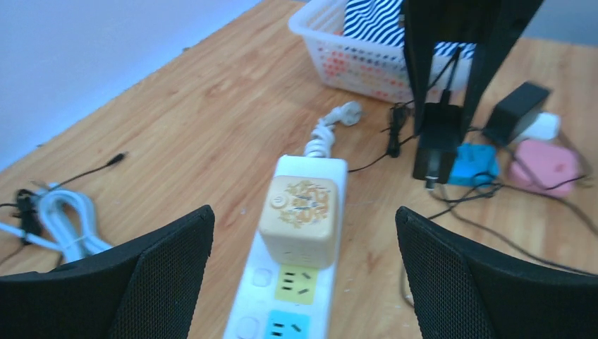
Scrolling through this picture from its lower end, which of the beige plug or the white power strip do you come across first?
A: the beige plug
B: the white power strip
B
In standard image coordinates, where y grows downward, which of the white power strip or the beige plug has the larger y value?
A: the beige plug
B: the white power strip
B
